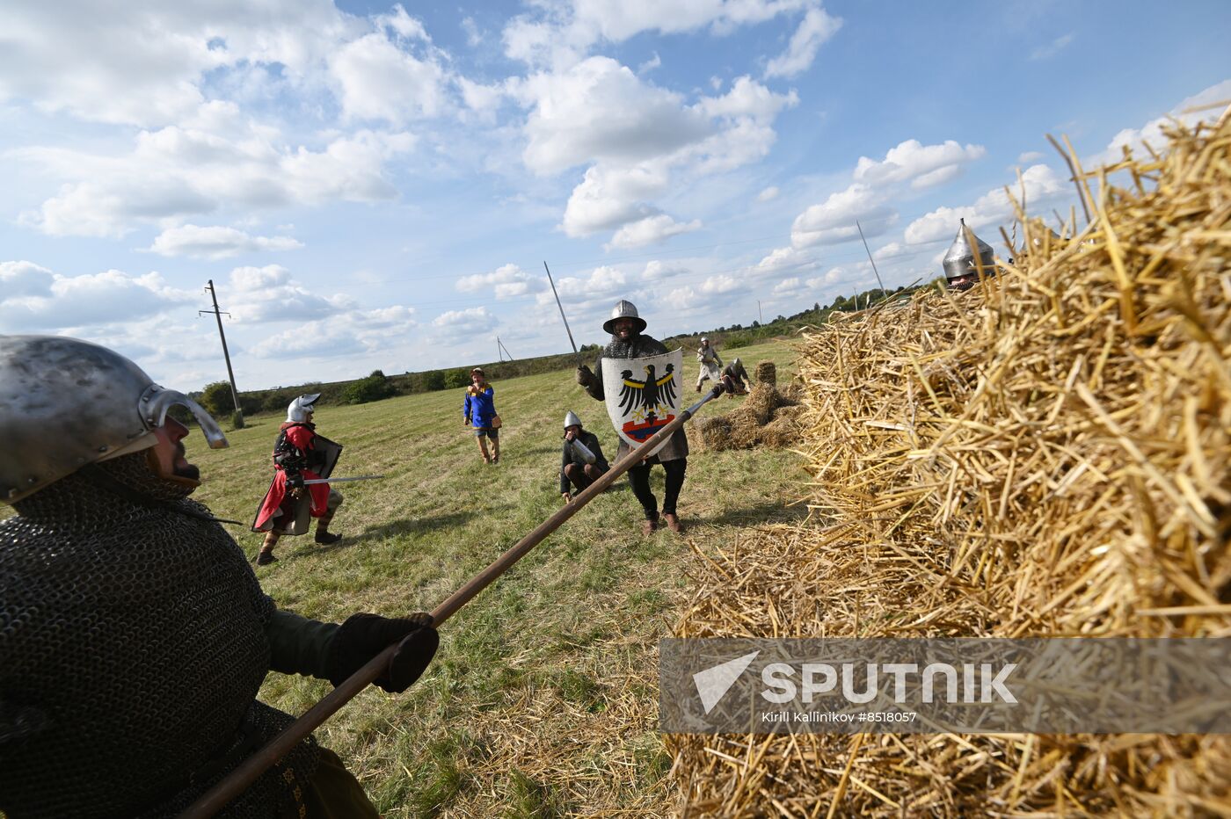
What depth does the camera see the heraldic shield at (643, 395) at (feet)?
Around 14 feet
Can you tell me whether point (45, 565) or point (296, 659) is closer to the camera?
Point (45, 565)
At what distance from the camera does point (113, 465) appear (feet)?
Around 6 feet
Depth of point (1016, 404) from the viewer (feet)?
Around 5 feet
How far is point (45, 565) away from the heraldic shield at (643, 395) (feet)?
Around 10 feet
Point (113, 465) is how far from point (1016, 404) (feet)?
Around 8 feet
